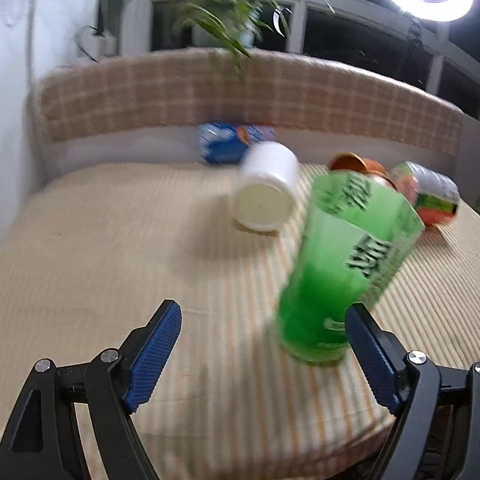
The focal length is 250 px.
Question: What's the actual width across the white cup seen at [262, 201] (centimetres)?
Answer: Around 5.8 cm.

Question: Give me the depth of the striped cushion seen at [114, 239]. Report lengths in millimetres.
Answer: Around 245 mm.

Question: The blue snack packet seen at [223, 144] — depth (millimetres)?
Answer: Around 378 mm.

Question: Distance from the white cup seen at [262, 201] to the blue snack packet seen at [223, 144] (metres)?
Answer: Around 0.179 m.

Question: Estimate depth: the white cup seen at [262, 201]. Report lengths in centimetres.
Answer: Around 25.1 cm.

